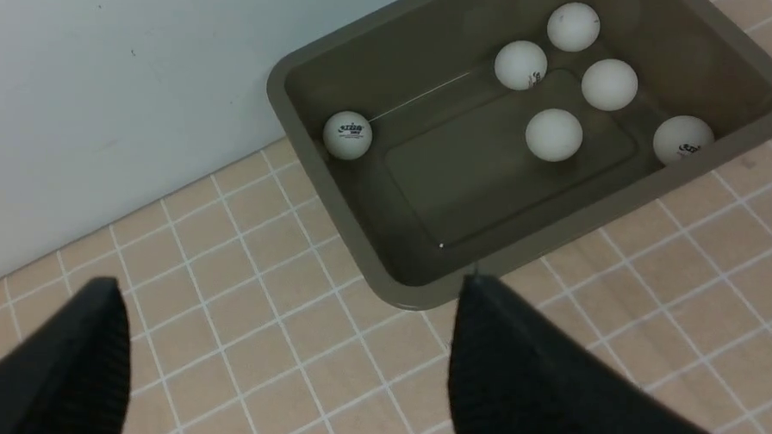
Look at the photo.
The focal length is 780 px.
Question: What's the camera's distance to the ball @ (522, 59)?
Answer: 62.2 cm

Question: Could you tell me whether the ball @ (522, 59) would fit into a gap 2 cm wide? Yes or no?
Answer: No

